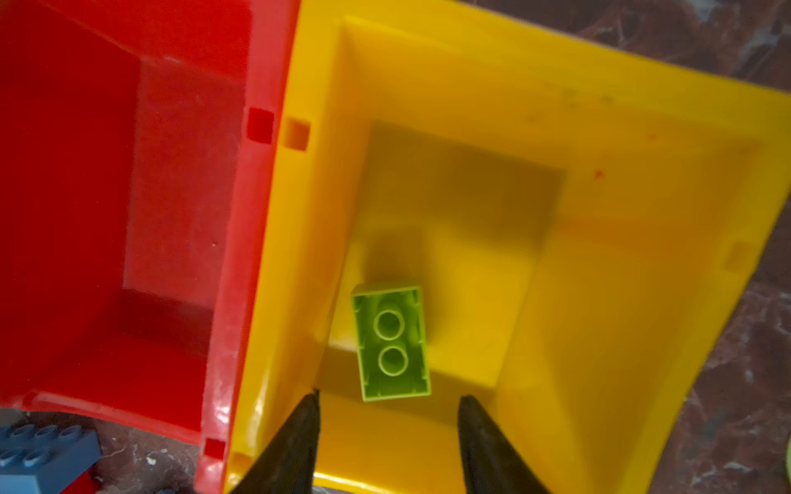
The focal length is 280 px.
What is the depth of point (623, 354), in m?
0.085
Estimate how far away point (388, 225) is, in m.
0.144
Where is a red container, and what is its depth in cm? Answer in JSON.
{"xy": [138, 136], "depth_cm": 14.6}
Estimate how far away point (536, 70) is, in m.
0.064
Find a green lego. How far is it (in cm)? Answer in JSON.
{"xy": [385, 306], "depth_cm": 11.9}
